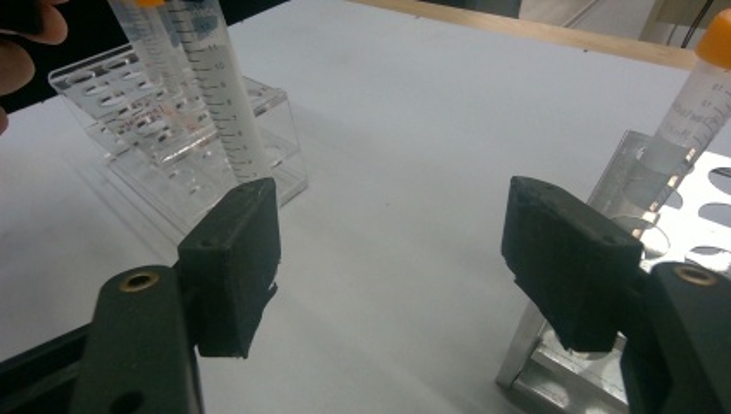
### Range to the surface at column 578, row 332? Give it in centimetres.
About 7.4 cm from the camera.

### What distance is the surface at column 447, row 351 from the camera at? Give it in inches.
Approximately 6.8 in.

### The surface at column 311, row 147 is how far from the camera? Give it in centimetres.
Roughly 29.4 cm from the viewpoint.

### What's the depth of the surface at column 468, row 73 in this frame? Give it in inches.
14.0 in or so.

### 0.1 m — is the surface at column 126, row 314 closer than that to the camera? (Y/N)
Y

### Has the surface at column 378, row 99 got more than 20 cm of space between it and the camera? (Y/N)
Y

